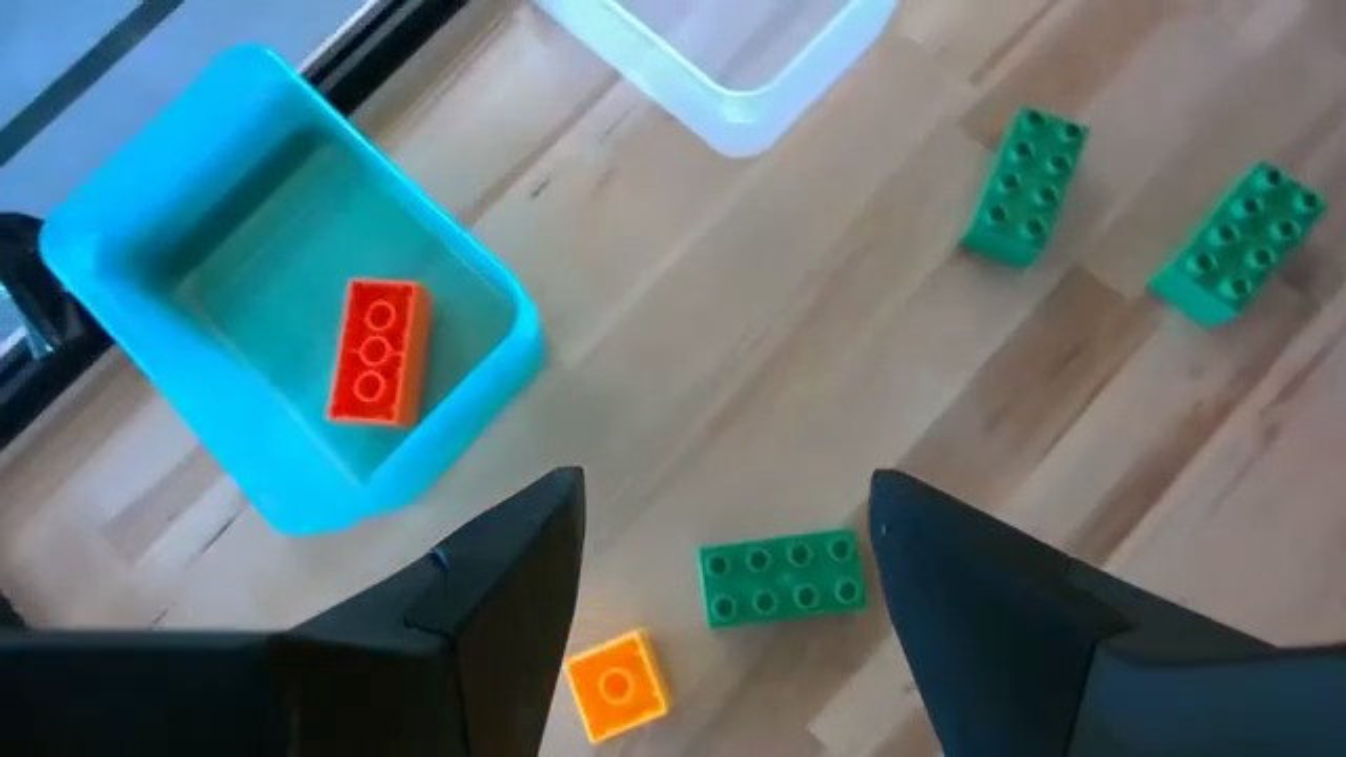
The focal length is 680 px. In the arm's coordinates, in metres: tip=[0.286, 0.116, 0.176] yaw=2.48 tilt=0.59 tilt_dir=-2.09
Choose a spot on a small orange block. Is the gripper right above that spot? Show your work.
Small orange block: pixel (613, 688)
Where the gripper would land: (746, 531)
Offset right in the image ≈ -0.054 m
Offset up in the image ≈ -0.061 m
Image right, in the arm's axes = (cos(yaw), sin(yaw)) = (cos(2.48), sin(2.48)) = (-0.789, 0.614)
Image up, in the arm's axes = (-sin(yaw), cos(yaw)) = (-0.614, -0.789)
Move = offset right · image right + offset up · image up = -0.054 · (-0.789, 0.614) + (-0.061) · (-0.614, -0.789) = (0.080, 0.015) m
New position = tip + move = (0.286, 0.116) + (0.080, 0.015) = (0.366, 0.131) m
Distance to move = √(0.080² + 0.015²) = 0.081 m
Lined up (within 0.02 m)? 0.081 ≥ 0.02, so no
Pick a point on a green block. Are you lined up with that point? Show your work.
Green block: pixel (783, 579)
Where the gripper would land: (746, 531)
Offset right in the image ≈ 0.014 m
Offset up in the image ≈ -0.020 m
Image right, in the arm's axes = (cos(yaw), sin(yaw)) = (cos(2.48), sin(2.48)) = (-0.789, 0.614)
Image up, in the arm's axes = (-sin(yaw), cos(yaw)) = (-0.614, -0.789)
Move = offset right · image right + offset up · image up = 0.014 · (-0.789, 0.614) + (-0.020) · (-0.614, -0.789) = (0.001, 0.024) m
New position = tip + move = (0.286, 0.116) + (0.001, 0.024) = (0.287, 0.140) m
Distance to move = √(0.001² + 0.024²) = 0.024 m
Lined up (within 0.02 m)? 0.024 ≥ 0.02, so no
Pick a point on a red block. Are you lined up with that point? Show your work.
Red block: pixel (379, 352)
Where the gripper would land: (746, 531)
Offset right in the image ≈ -0.161 m
Offset up in the image ≈ 0.078 m
Image right, in the arm's axes = (cos(yaw), sin(yaw)) = (cos(2.48), sin(2.48)) = (-0.789, 0.614)
Image up, in the arm's axes = (-sin(yaw), cos(yaw)) = (-0.614, -0.789)
Move = offset right · image right + offset up · image up = -0.161 · (-0.789, 0.614) + 0.078 · (-0.614, -0.789) = (0.079, -0.160) m
New position = tip + move = (0.286, 0.116) + (0.079, -0.160) = (0.365, -0.044) m
Distance to move = √(0.079² + (-0.160)²) = 0.178 m
Lined up (within 0.02 m)? 0.178 ≥ 0.02, so no
